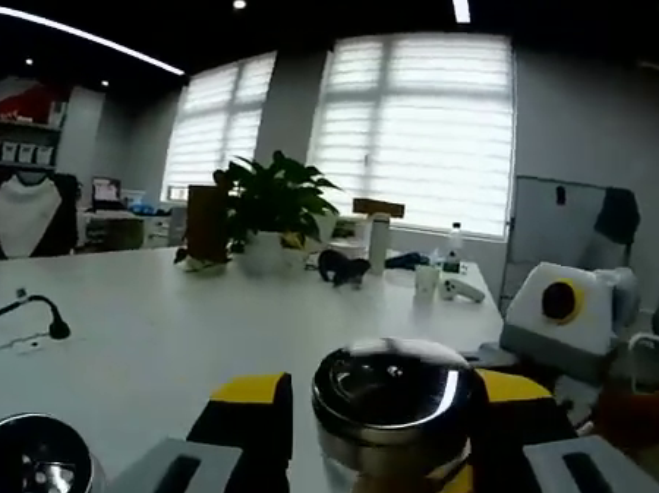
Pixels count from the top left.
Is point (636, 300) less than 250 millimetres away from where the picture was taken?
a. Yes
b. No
a.
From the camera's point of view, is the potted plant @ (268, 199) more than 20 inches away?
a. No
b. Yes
b.
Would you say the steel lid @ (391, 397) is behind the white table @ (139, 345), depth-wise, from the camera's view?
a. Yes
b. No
b.
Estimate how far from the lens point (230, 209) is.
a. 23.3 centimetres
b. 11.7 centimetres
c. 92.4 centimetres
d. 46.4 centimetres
c.
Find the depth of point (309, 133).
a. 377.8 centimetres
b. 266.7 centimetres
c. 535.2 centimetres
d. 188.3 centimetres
b.
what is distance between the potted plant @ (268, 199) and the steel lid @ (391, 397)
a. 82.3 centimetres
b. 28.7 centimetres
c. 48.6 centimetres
a.
